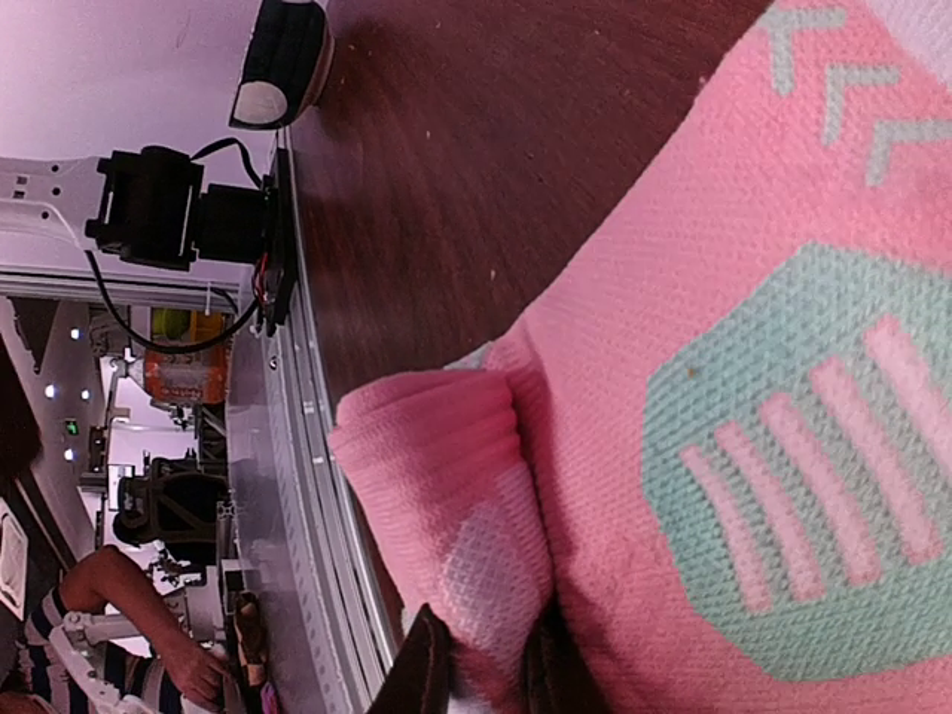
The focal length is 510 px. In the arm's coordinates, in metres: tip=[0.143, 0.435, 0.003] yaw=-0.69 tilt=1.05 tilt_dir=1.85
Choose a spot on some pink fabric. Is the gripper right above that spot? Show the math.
Pink fabric: pixel (748, 185)
Where the gripper would land: (510, 618)
Gap right in the picture ≈ 0.055 m
Gap up in the picture ≈ 0.071 m
Picture right, in the arm's axes = (cos(yaw), sin(yaw)) = (cos(-0.69), sin(-0.69)) = (0.771, -0.637)
Picture up, in the arm's axes = (-sin(yaw), cos(yaw)) = (0.637, 0.771)
Move = gap right × picture right + gap up × picture up = 0.055 × (0.771, -0.637) + 0.071 × (0.637, 0.771) = (0.088, 0.020) m
Goal = tip + move = (0.143, 0.435) + (0.088, 0.020) = (0.231, 0.455) m
Length of the move = √(0.088² + 0.020²) = 0.090 m
Lined up (within 0.02 m)? 0.090 ≥ 0.02, so no
